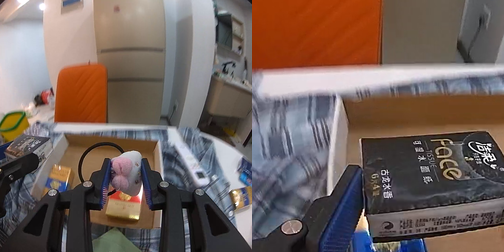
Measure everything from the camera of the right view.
distance camera pixel column 412, row 6
=> Roughly 0.94 m
So which is further, pixel column 284, row 236 or the open cardboard box at column 442, row 107?
=> The open cardboard box at column 442, row 107
What's the depth of the black tissue pack at column 440, row 175 in this frame?
=> Roughly 0.11 m
Compute the depth of pixel column 481, row 45 in camera coordinates.
=> Roughly 1.37 m
